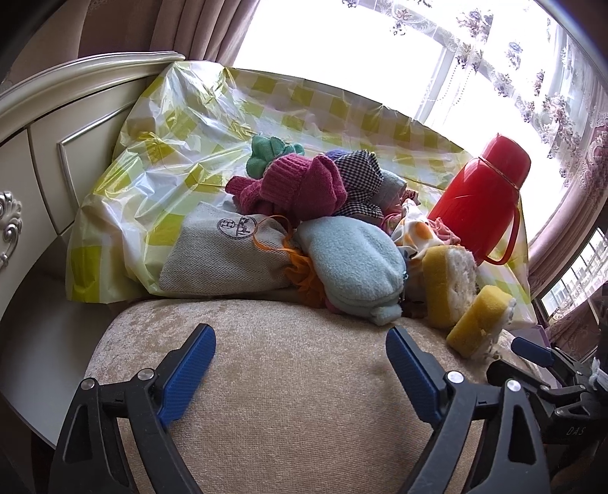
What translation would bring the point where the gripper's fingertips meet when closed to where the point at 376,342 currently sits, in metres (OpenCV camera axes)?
(0.048, 0.015, 0.004)

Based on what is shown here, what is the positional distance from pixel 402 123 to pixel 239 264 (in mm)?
698

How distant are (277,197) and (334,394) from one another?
6.73 inches

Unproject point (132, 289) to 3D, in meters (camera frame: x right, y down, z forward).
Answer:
(-0.156, 0.026, 0.177)

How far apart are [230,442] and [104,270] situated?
17.8 cm

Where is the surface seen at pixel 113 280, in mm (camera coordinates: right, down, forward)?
(-168, 16, 161)

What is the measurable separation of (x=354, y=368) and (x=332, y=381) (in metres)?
0.016

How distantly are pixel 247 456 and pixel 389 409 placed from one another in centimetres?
6.9

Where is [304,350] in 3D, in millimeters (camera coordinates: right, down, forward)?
(3, 50, 125)

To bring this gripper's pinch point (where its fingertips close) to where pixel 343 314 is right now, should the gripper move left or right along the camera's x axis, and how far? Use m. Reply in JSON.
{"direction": "right", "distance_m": 0.031}

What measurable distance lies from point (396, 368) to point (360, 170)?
228 mm

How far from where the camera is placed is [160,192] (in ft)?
0.790

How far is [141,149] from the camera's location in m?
0.223

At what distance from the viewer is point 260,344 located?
12.7cm

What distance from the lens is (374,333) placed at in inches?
5.62

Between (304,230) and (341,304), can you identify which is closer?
(341,304)

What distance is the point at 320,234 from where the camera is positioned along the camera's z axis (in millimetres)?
184

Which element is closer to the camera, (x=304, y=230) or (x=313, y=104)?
(x=304, y=230)

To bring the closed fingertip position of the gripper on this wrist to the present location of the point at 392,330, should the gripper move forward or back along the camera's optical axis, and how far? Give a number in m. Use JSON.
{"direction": "back", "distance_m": 0.022}

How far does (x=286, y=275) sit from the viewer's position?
188 mm

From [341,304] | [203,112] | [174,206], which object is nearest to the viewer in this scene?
[341,304]

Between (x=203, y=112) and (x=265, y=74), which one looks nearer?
(x=203, y=112)

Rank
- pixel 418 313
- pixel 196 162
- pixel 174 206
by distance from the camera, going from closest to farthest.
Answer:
pixel 418 313, pixel 174 206, pixel 196 162

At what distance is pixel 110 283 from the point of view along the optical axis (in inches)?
6.23

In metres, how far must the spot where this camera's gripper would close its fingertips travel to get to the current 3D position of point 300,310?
0.038

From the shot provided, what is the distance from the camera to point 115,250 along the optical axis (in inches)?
6.36

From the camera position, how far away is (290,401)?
9.5 cm
